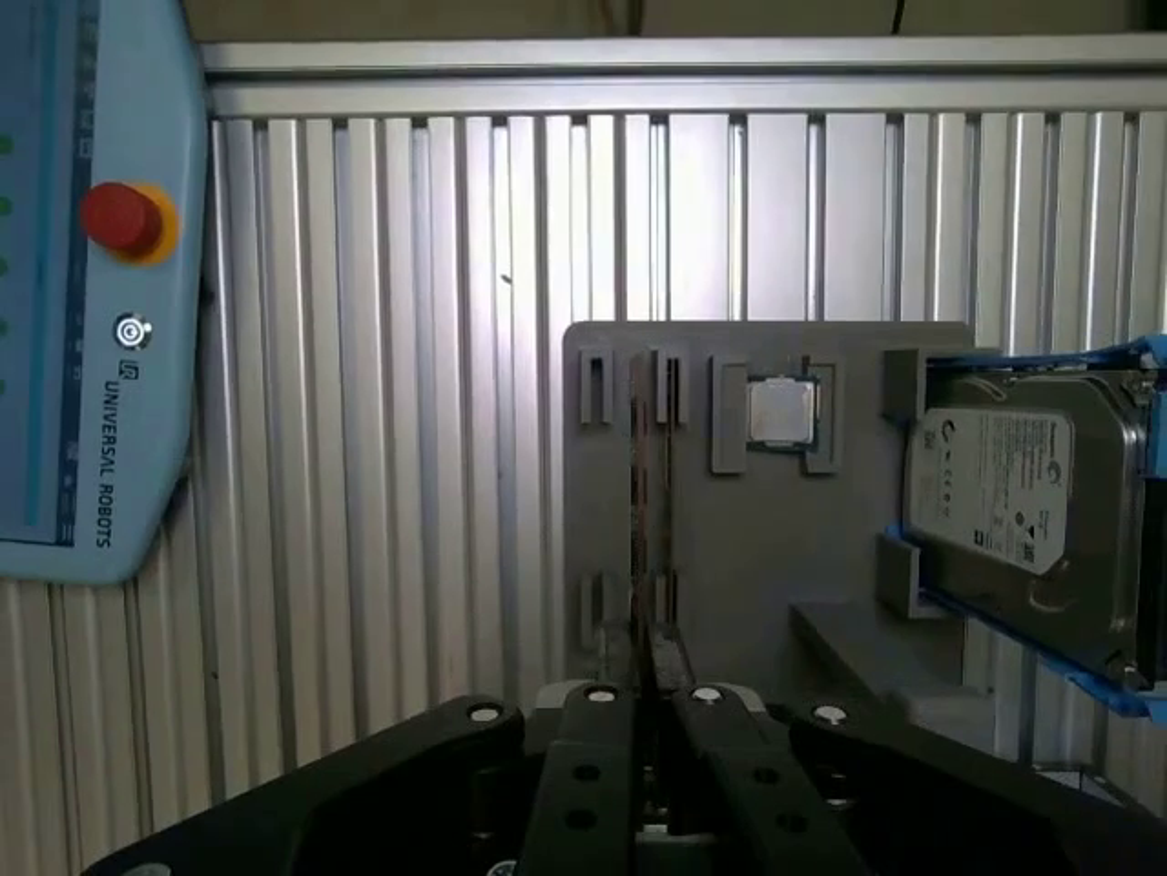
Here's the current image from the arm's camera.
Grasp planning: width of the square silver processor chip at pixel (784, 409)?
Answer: Something like 3.2cm.
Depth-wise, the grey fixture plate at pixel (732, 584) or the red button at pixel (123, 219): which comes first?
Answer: Looks like the red button.
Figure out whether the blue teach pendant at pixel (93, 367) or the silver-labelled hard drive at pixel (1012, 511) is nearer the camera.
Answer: Should be the silver-labelled hard drive.
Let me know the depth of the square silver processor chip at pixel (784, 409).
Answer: That's 35.1cm.
